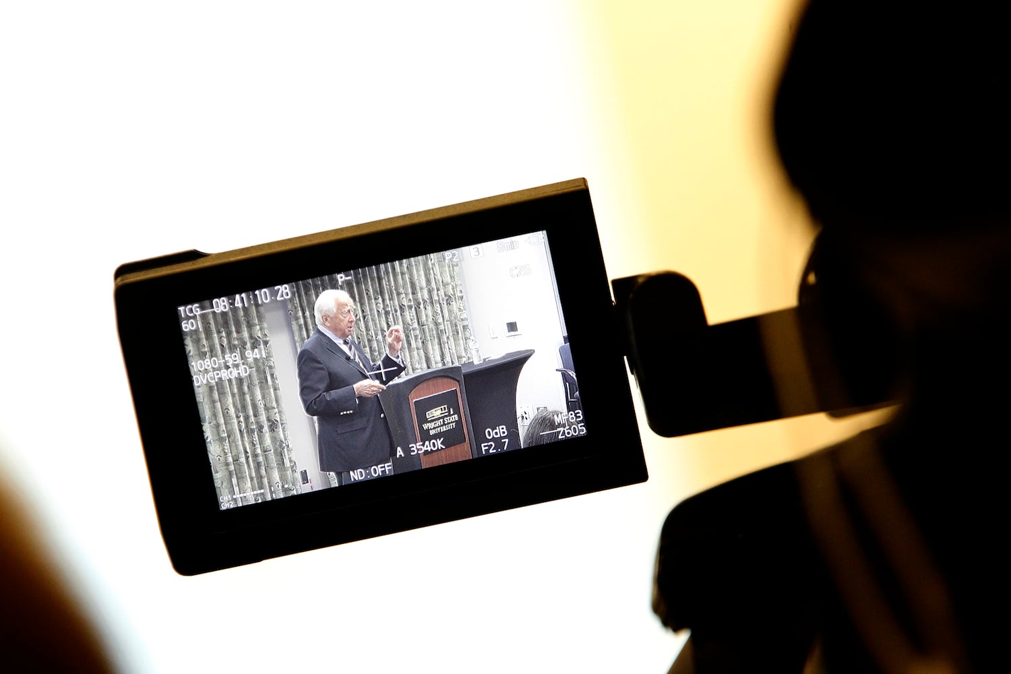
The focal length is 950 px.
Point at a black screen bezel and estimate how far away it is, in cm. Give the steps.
Pixel: (386, 495)
Endpoints: (139, 431), (617, 350)
Apparent size = sqrt((617 - 139)^2 + (431 - 350)^2) = 485 px
Real size ≈ 10.0 cm
Distance = focal length * real size / apparent size = 950 * 10.0 / 485 = 19.6 cm
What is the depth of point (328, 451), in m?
0.201
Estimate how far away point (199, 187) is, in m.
0.268
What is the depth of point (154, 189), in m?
0.269
